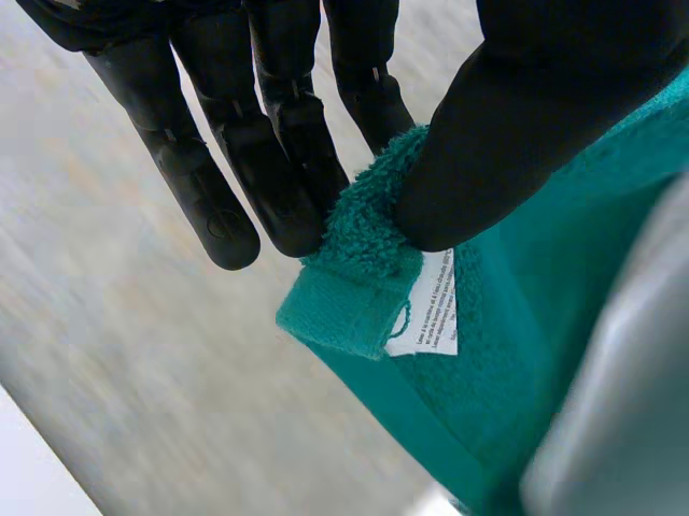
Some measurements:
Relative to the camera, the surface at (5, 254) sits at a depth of 0.518 m.
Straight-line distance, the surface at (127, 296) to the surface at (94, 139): 0.212 m.
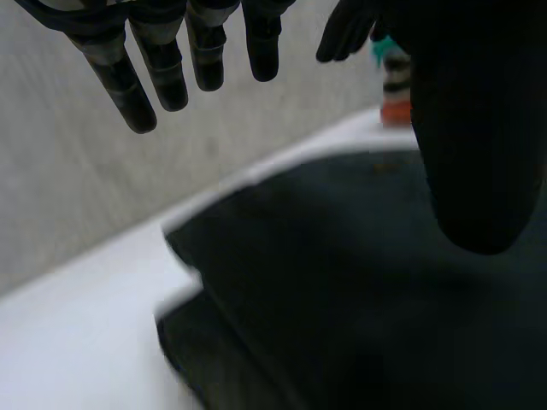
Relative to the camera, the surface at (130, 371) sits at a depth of 0.236 m.
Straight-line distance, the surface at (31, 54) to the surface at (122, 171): 0.202 m.
